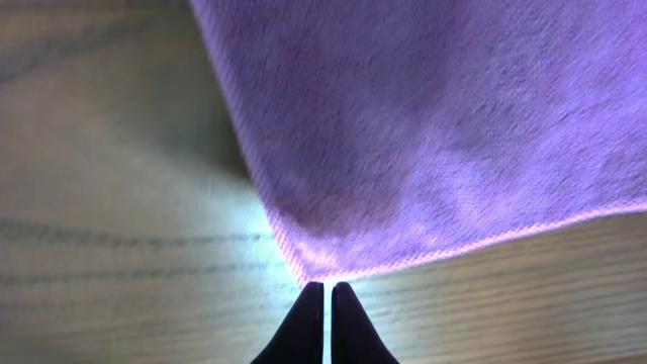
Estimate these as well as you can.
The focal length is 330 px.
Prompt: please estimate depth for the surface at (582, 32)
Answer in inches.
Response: approx. 3.6in

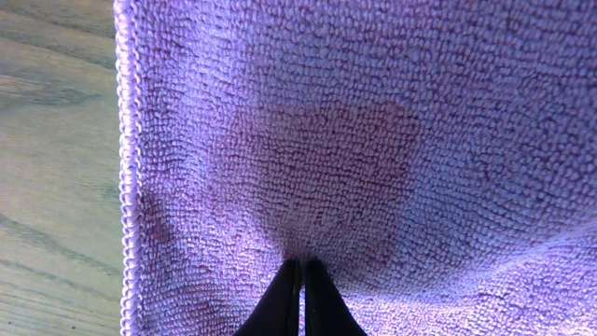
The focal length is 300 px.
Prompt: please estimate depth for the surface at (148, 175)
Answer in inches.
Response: approx. 3.0in

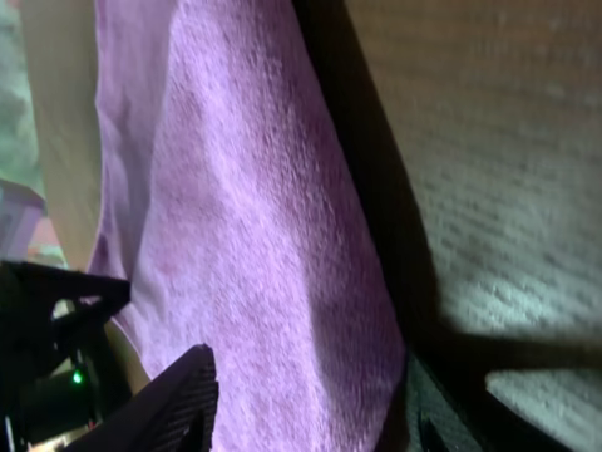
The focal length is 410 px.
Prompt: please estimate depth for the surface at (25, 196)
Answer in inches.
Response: approx. 9.2in

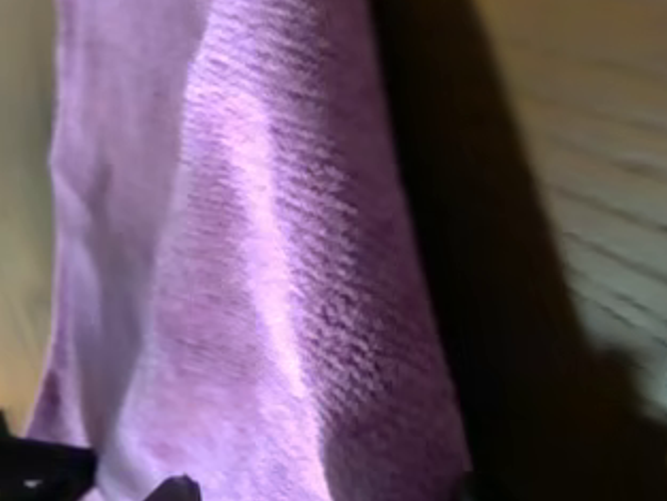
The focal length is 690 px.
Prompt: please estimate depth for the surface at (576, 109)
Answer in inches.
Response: approx. 3.6in

